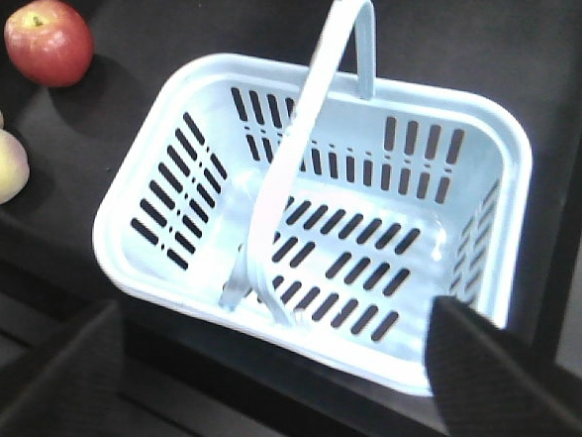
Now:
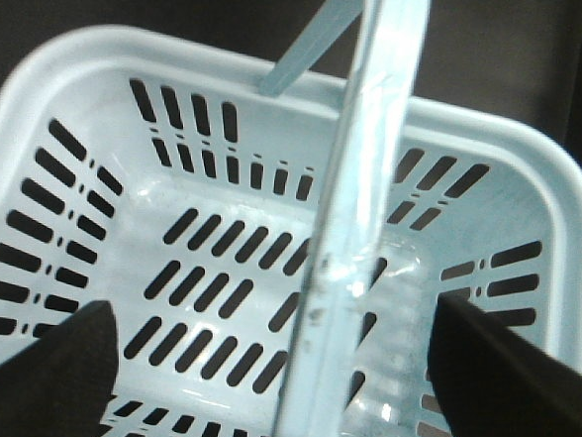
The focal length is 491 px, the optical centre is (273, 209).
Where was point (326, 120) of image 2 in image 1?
[352, 105]
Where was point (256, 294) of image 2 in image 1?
[317, 252]
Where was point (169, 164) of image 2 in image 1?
[258, 158]
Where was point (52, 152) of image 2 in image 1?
[185, 133]
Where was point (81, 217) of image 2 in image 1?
[199, 185]
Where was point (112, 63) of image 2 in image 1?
[220, 77]
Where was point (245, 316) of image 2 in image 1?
[308, 267]
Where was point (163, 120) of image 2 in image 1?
[252, 118]
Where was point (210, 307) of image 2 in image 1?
[283, 259]
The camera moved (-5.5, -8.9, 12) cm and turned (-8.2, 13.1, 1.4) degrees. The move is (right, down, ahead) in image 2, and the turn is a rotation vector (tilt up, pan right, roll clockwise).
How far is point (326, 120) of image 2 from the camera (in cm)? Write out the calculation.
In image 1: (352, 105)
Lens distortion: small
Corrected for the turn = (352, 105) rotated by (8.2, -13.1, -1.4) degrees = (236, 29)
Disparity in y = 29 - 120 = -91 px
Pixels from centre = 29 - 209 = -180 px
Depth = (focal length × move down - pixels from centre × move ahead) / disparity = (491 × (-8.9) - (-180) × 12) / (-91) = (-4369.9 - (-2160)) / (-91) = -2209.9 / (-91) = 24.3 cm
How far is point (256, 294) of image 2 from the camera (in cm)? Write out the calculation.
In image 1: (317, 252)
Lens distortion: small
Corrected for the turn = (317, 252) rotated by (8.2, -13.1, -1.4) degrees = (204, 182)
Disparity in y = 182 - 294 = -112 px
Pixels from centre = 182 - 209 = -27 px
Depth = (focal length × move down - pixels from centre × move ahead) / disparity = (491 × (-8.9) - (-27) × 12) / (-112) = (-4369.9 - (-324)) / (-112) = -4045.9 / (-112) = 36.1 cm
